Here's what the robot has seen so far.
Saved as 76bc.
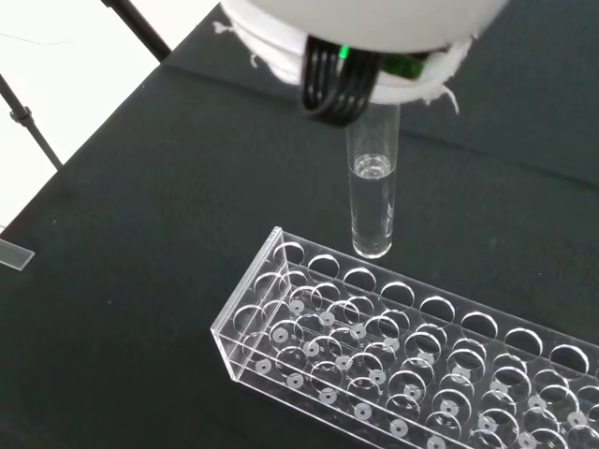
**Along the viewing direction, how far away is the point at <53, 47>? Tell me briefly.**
I'd say 75.6 inches.

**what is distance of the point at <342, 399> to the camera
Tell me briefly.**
It's 14.4 inches away.

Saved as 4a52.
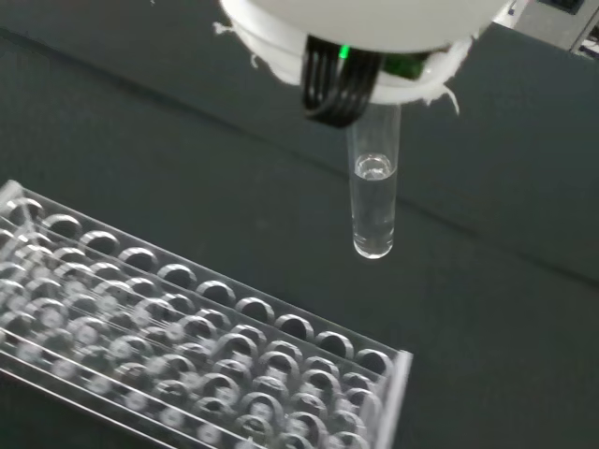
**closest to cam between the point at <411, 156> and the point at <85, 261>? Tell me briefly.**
Should be the point at <85, 261>.

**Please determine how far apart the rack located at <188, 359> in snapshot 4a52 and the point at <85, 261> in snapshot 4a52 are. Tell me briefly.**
I'd say 4.0 inches.

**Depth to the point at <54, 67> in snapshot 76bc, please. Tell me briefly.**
Estimated at 73.2 inches.

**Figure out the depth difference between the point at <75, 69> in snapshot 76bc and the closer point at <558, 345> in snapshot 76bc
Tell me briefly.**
Roughly 57.9 inches.

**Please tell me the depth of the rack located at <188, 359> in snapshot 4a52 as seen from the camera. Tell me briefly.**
That's 14.4 inches.

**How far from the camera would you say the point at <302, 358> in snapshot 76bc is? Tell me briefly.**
I'd estimate 15.1 inches.

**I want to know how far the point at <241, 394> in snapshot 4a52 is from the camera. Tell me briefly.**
Roughly 14.1 inches from the viewpoint.

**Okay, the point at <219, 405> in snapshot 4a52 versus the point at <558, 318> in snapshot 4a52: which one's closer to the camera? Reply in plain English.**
The point at <219, 405> in snapshot 4a52, by the look of it.

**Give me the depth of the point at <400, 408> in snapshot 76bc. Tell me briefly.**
It's roughly 14.1 inches from the lens.

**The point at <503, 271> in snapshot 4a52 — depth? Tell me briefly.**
It's 18.2 inches away.

